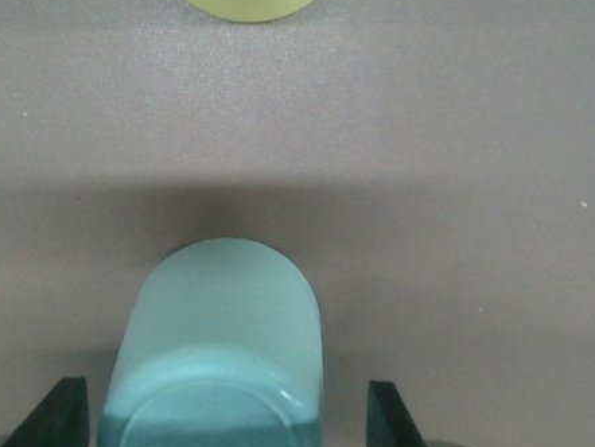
From this vantage point, how far off is the spot at (x=16, y=335) (inches)? Leave out the unit. 7.7
Kindly provide the distance between the spot at (x=420, y=148) and the spot at (x=163, y=238). Use inches. Leave out the unit. 4.0
Guess how far the spot at (x=107, y=339) is from the lens. Use inches. Leave out the unit. 7.9
How far is the spot at (x=411, y=139) from the spot at (x=27, y=43) (inches)? Leave out the unit. 5.6
Please report the distance between the lens and the spot at (x=420, y=148). Use inches. Leave out the unit. 7.7
i need the depth for the spot at (x=27, y=43)
Use inches. Leave out the unit. 7.0
